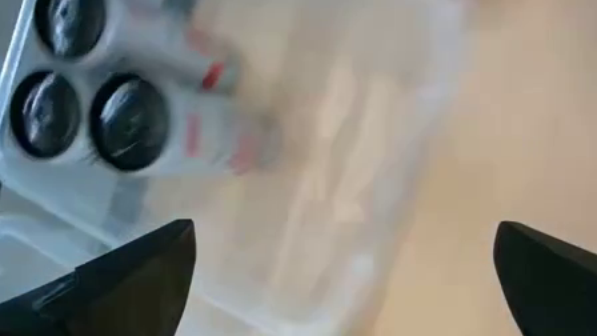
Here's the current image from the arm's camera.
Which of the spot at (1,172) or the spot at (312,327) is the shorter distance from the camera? the spot at (1,172)
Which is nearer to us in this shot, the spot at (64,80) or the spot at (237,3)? The spot at (64,80), by the look of it.
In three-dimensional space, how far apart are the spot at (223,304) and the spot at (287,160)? approx 137 mm
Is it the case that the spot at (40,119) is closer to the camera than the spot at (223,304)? Yes
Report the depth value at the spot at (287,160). Somewhere near 359 mm.
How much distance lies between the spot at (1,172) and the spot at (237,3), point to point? The distance is about 225 mm.
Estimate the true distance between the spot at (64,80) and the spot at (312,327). About 251 mm, straight-line.
